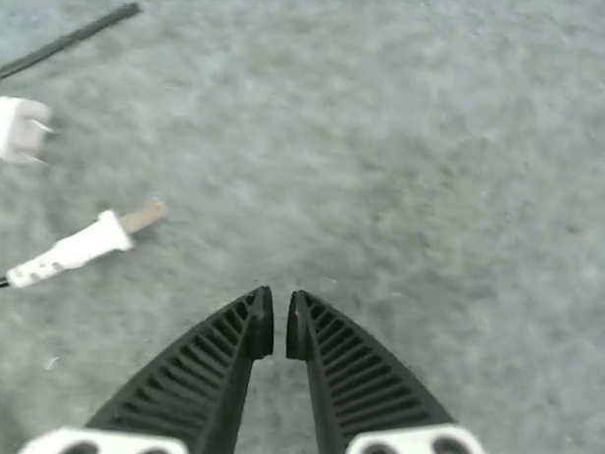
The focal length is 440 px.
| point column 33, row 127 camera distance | 17.2 cm. |
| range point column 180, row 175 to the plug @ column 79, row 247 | 5.2 cm. |
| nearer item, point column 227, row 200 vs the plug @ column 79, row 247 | The plug @ column 79, row 247. |
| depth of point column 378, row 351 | 10.0 cm. |
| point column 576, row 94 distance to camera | 22.4 cm. |
